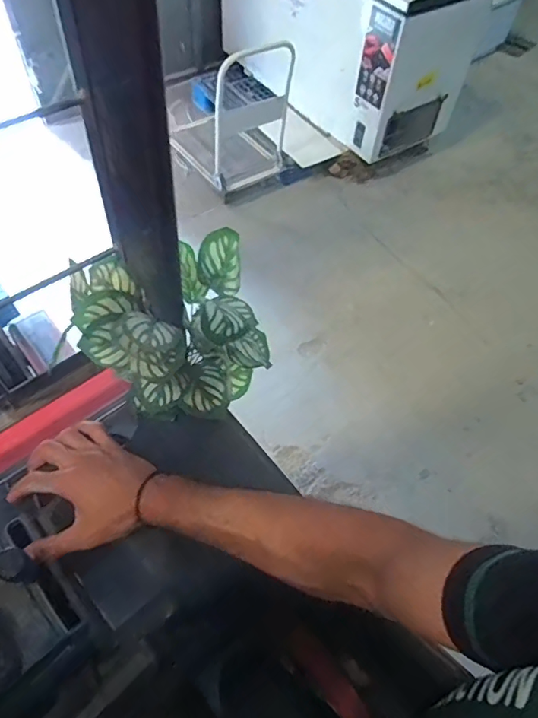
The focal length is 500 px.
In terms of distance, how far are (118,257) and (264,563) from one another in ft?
1.188

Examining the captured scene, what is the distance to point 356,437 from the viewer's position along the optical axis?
2.240m

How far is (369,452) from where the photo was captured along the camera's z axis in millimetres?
2205

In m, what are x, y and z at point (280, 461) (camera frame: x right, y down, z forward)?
(0.048, 0.445, 2.167)

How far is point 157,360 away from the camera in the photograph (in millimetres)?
539

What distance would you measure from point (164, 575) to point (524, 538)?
76.26 inches

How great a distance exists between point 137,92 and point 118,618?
485mm

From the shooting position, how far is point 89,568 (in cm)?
52.5

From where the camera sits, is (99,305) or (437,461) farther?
(437,461)

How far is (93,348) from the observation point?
570 millimetres

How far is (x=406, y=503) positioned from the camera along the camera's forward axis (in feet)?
6.922

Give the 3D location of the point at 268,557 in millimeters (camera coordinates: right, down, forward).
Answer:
(0, 182, 459)

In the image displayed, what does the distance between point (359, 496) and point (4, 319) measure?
174.3 cm

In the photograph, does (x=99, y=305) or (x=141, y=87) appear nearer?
(x=141, y=87)

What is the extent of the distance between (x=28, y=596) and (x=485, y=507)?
1954 mm

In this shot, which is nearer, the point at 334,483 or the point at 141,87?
the point at 141,87

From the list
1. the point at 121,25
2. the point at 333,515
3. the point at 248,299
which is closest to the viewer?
the point at 121,25

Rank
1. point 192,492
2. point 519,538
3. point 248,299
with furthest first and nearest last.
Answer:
1. point 248,299
2. point 519,538
3. point 192,492

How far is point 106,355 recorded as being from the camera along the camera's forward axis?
575 millimetres

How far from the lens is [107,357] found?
57.7cm

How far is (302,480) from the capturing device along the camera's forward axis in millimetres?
2117

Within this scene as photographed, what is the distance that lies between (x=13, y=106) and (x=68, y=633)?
7.306 feet

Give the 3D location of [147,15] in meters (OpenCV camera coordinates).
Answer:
(-0.074, -0.210, 0.305)
